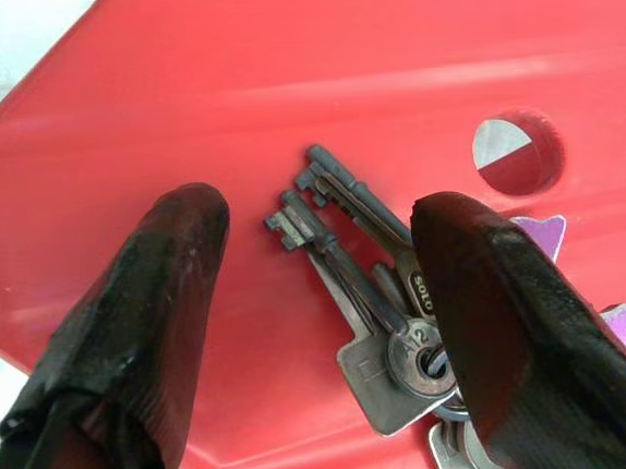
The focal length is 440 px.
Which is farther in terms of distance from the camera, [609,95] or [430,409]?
[609,95]

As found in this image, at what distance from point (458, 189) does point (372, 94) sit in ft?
0.128

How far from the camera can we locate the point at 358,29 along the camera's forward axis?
0.423 ft

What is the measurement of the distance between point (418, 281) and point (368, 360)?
22 millimetres

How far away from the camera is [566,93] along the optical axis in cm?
14.5

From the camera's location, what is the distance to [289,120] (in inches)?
4.87

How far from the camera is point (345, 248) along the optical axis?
121mm

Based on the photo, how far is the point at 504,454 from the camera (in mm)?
69

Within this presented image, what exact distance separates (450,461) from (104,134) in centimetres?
12.3

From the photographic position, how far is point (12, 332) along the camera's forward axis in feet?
0.331

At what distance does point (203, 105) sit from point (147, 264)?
68 mm

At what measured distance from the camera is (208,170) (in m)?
0.118

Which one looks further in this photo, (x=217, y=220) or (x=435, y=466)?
(x=435, y=466)

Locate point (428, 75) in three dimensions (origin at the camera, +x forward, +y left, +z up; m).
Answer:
(0.134, -0.035, 0.049)

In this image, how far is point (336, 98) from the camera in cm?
12.7

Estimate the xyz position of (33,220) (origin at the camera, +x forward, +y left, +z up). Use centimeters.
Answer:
(10.5, 6.8, 0.3)

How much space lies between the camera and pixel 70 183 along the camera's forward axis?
0.357 ft

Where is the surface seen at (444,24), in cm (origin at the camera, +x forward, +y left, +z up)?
(13.6, -4.1, 6.6)

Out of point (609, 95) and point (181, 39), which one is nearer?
point (181, 39)

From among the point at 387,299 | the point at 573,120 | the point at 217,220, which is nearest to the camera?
the point at 217,220

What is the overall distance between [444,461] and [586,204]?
3.55 inches

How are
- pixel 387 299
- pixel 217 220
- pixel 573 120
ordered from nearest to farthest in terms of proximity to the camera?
pixel 217 220 → pixel 387 299 → pixel 573 120
